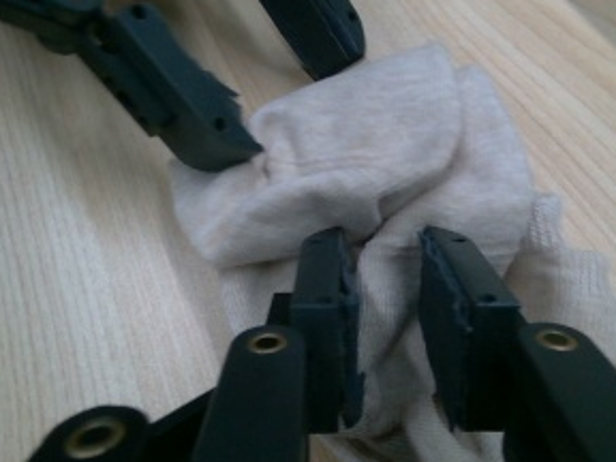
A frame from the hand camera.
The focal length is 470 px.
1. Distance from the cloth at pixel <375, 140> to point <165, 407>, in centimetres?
7.7cm
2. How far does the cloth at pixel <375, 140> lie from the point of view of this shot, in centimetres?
9.6cm
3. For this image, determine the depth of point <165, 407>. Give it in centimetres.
11.0cm
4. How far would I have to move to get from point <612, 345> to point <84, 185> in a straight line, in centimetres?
13.9cm
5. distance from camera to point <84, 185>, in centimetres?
13.8cm
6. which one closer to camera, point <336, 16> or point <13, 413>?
point <13, 413>
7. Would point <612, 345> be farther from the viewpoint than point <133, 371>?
no
